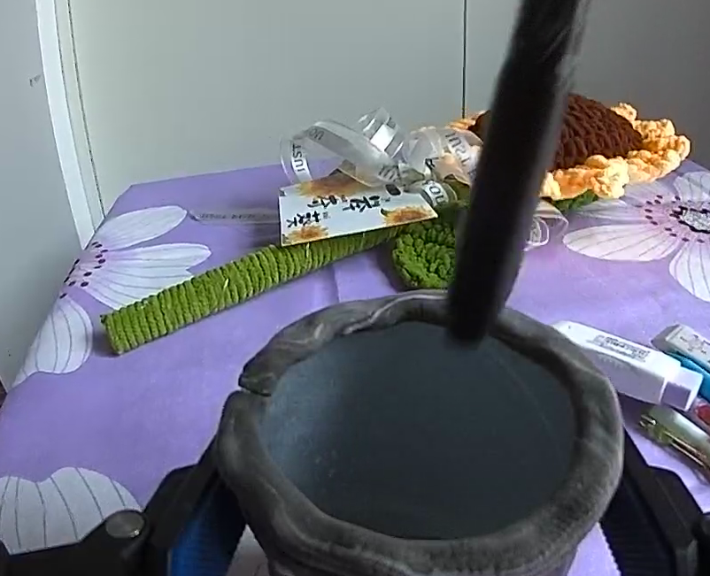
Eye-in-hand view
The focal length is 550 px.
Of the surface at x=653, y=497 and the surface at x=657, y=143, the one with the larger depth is the surface at x=657, y=143.
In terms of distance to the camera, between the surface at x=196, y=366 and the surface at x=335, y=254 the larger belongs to the surface at x=335, y=254.
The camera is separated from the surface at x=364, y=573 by 6.6 cm.
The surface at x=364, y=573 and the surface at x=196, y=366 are 21.1 cm apart.
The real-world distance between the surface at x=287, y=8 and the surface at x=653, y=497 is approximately 67.8 cm.
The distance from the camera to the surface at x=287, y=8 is 61.6 cm.
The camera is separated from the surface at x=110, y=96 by 63.2 cm.
